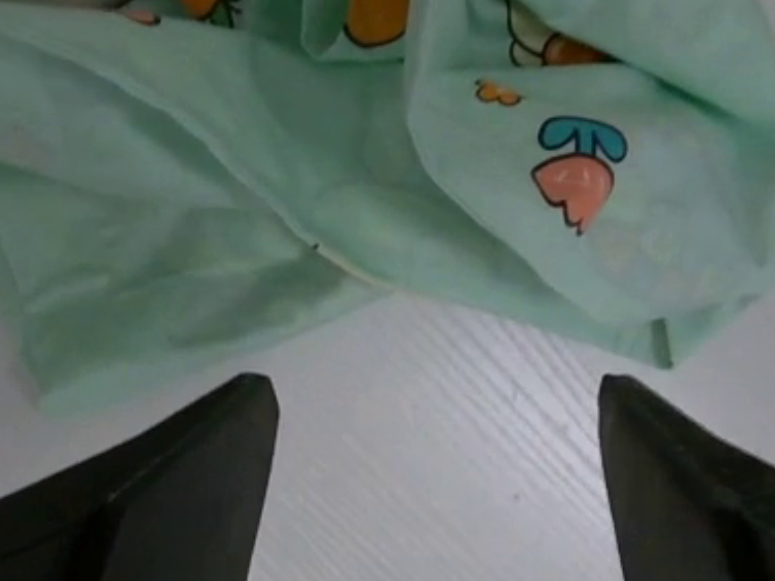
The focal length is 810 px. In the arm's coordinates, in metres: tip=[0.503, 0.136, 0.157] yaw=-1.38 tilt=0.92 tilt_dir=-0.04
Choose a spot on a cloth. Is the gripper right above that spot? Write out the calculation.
Cloth: at (419, 106)
Going straight down, the gripper lands at: (334, 348)
Offset right in the picture ≈ 0.013 m
Offset up in the picture ≈ 0.067 m
Picture right, in the arm's axes = (cos(yaw), sin(yaw)) = (cos(-1.38), sin(-1.38)) = (0.190, -0.982)
Picture up, in the arm's axes = (-sin(yaw), cos(yaw)) = (0.982, 0.190)
Move = offset right · picture right + offset up · picture up = 0.013 · (0.190, -0.982) + 0.067 · (0.982, 0.190) = (0.068, 0.000) m
Target = tip + move = (0.503, 0.136) + (0.068, 0.000) = (0.571, 0.136) m
Distance to move = √(0.068² + 0.000²) = 0.068 m
Lined up (within 0.02 m)? 0.068 ≥ 0.02, so no
